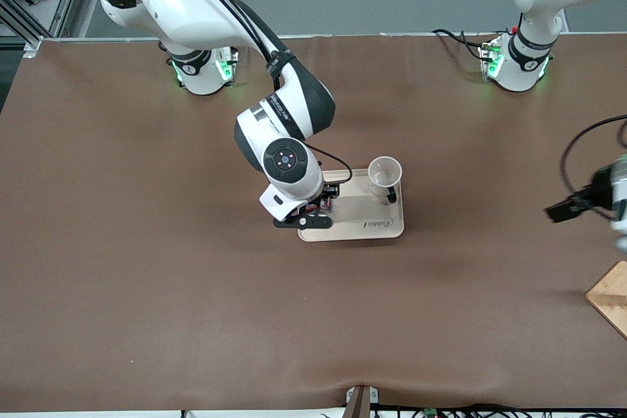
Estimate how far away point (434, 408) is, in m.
0.940
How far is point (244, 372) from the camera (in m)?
0.981
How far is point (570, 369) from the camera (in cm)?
96.9
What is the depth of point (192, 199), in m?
1.158
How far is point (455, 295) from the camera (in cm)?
103.5
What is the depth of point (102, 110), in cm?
127.3
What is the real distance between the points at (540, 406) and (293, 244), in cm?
75.7
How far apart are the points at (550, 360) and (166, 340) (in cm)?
99.7
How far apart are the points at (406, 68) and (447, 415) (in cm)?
104.8
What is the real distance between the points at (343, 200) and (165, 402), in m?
0.698
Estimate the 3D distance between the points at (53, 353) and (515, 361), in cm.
120.4
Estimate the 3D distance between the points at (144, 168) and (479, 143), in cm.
105.0
